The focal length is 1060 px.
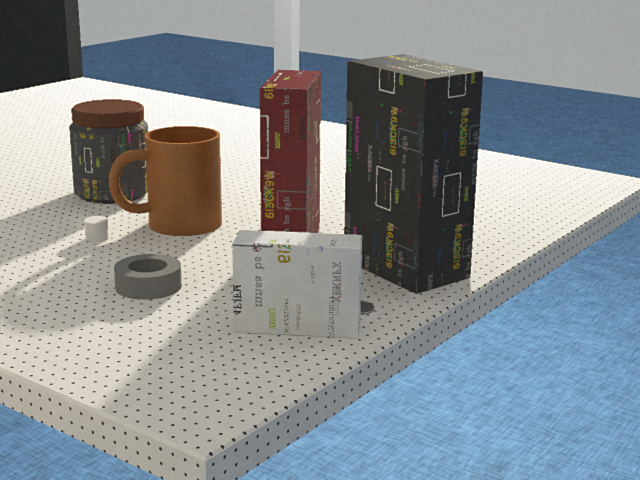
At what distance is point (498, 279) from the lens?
0.91 m

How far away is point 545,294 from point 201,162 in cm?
203.8

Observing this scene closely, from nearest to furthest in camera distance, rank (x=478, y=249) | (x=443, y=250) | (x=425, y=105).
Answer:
(x=425, y=105), (x=443, y=250), (x=478, y=249)

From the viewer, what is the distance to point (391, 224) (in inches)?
34.42

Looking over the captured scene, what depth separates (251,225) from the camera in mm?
1026

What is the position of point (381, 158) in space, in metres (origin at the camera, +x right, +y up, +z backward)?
(0.050, 0.067, -0.868)

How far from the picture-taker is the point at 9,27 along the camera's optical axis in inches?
119.40

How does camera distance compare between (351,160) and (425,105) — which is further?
(351,160)

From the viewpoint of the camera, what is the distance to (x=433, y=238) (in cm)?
86.0

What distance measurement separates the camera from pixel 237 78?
5665mm

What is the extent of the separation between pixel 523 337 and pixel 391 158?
1833 millimetres

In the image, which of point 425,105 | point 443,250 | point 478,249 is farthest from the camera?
point 478,249

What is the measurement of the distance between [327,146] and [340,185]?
0.549 feet

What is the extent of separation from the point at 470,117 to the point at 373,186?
9.9 centimetres

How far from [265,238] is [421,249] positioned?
145 millimetres

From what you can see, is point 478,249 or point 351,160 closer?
point 351,160

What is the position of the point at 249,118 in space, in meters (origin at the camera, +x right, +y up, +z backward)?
(-0.096, 0.166, -1.450)

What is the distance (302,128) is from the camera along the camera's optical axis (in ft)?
2.92

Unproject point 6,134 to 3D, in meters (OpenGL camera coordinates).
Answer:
(-0.400, 0.134, -1.354)

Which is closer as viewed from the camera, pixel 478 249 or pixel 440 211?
pixel 440 211

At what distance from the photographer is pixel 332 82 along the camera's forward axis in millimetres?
5588

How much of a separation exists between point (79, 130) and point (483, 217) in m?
0.41

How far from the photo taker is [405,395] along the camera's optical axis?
232.1 cm
